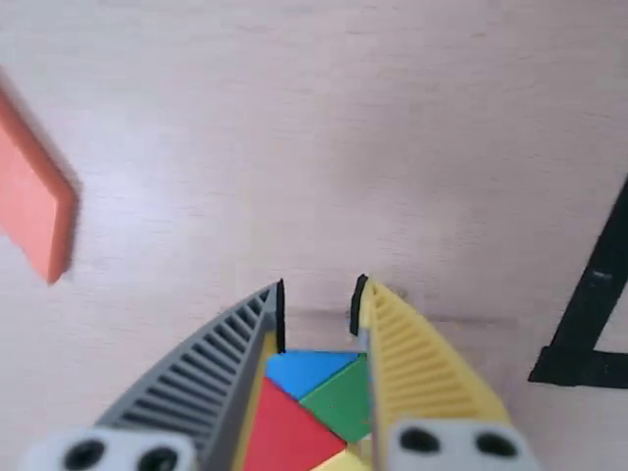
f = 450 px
Give me the depth of the surface at (262, 124). 0.139 metres.
What's the depth of the surface at (168, 216) in this frame? It's roughly 0.153 metres from the lens.
Estimate the distance from the camera to the surface at (449, 301). Somewhere near 0.167 metres.
How far is the surface at (316, 162) from me, looking through this camera? Its depth is about 0.144 metres.
Could you check which is nearer to the camera, the surface at (428, 113) or the surface at (290, 364)? the surface at (428, 113)
From this vantage point, how far off is the surface at (242, 269)? 0.161 metres, roughly.
I want to know how far the surface at (168, 216) is from the surface at (316, 162). Looks like 0.054 metres.
